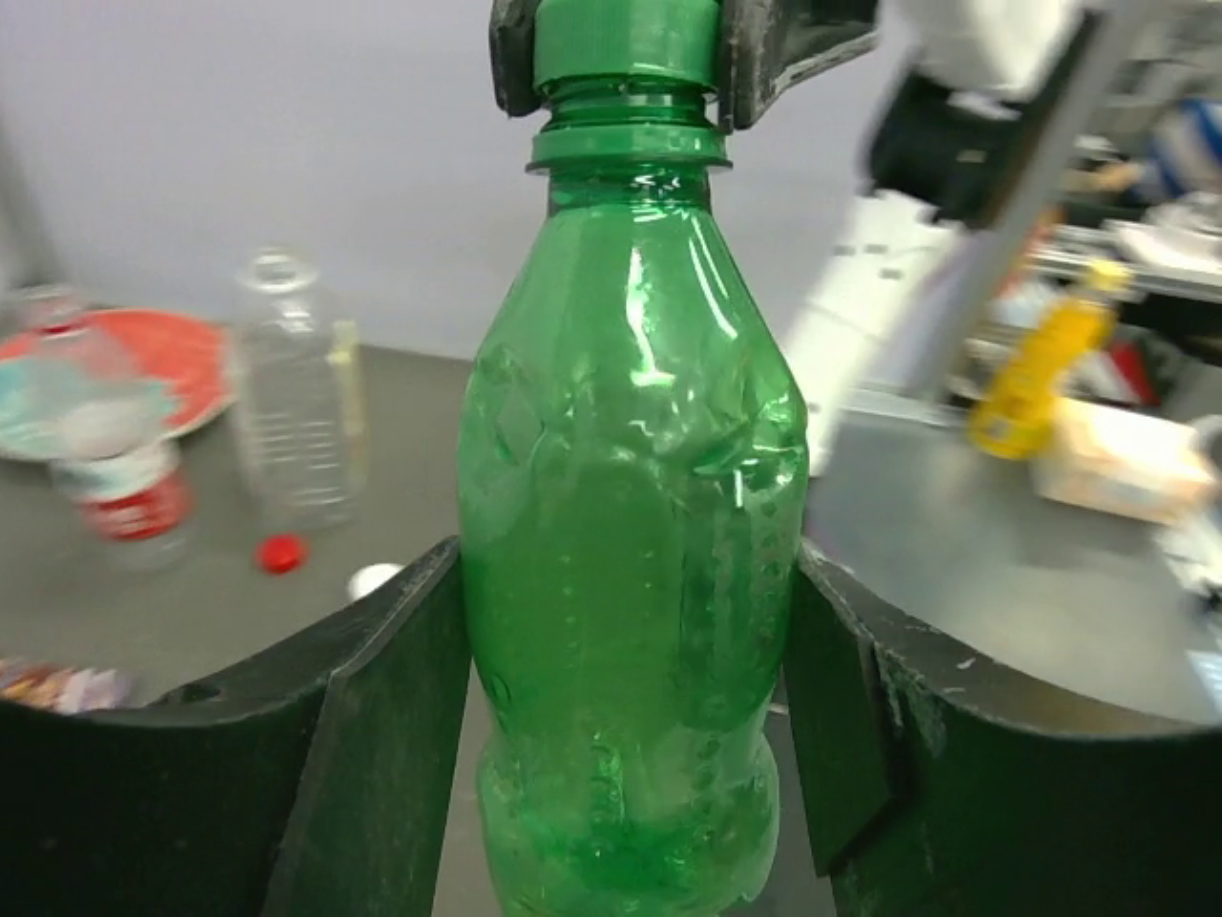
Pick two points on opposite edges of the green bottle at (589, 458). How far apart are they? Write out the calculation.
Real size ≈ 5.5 cm
Edges: (459, 458), (806, 458)
Size in the image = 806 − 459 = 347 px
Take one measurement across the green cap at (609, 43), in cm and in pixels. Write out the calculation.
Real size ≈ 2.6 cm
Edges: (535, 43), (716, 43)
Size in the image = 716 − 535 = 181 px
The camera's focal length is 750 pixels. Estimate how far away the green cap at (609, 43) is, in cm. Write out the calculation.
Distance from the camera = focal length × real size / size in the image = 750 × 2.6 / 181 = 10.8 cm
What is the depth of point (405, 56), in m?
0.661
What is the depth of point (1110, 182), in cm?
135.2
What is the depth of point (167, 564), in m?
0.564
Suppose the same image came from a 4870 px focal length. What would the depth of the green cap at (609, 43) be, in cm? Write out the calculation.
Distance from the camera = focal length × real size / size in the image = 4870 × 2.6 / 181 = 70.0 cm
